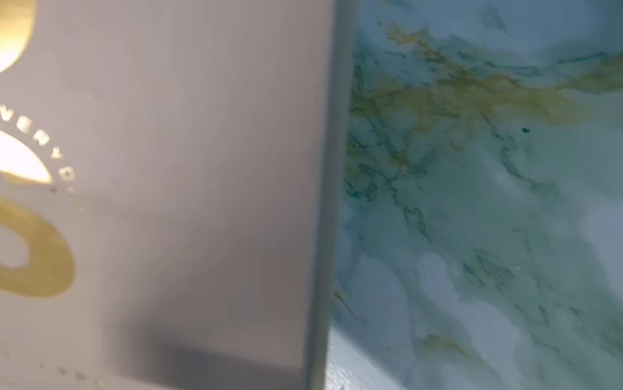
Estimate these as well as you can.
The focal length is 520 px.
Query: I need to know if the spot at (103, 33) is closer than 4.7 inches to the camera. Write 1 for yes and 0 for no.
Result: 1
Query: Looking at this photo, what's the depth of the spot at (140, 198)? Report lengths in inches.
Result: 3.1
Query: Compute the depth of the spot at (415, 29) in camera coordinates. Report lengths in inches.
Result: 7.2
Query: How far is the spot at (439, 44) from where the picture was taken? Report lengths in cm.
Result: 18.0
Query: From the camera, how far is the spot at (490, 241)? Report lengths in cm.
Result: 17.9
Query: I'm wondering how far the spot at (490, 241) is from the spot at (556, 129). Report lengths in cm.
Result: 3.7
